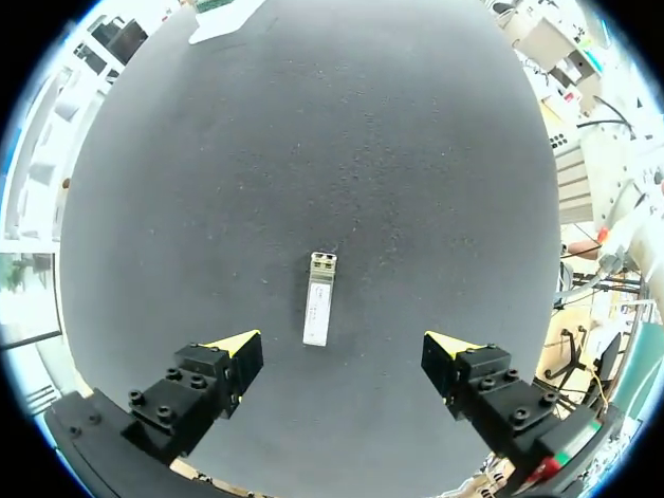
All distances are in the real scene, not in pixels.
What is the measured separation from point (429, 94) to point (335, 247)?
0.15 m

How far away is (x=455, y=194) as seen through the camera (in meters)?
0.13

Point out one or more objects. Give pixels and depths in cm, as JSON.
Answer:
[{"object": "optical module", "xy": [318, 301], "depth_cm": 12.5}]

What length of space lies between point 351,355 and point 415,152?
5.54 inches

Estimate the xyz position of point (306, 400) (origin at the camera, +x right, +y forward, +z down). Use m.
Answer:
(-0.019, 0.127, 0.104)

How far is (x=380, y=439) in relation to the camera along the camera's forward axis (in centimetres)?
12.2

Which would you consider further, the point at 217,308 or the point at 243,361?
the point at 217,308

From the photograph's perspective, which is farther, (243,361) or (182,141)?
(182,141)

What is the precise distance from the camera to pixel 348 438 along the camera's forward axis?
123 mm

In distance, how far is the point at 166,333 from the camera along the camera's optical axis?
130 mm

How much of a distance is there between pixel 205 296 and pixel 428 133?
7.69 inches

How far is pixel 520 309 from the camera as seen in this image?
12.7 centimetres

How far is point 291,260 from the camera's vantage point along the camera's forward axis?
0.13 m

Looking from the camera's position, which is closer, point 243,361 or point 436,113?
point 243,361

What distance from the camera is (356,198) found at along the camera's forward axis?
0.13 m

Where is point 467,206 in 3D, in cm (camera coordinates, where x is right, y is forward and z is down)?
(9.4, 13.2, -3.0)

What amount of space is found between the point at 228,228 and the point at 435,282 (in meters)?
0.14

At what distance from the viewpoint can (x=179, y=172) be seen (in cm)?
13.8
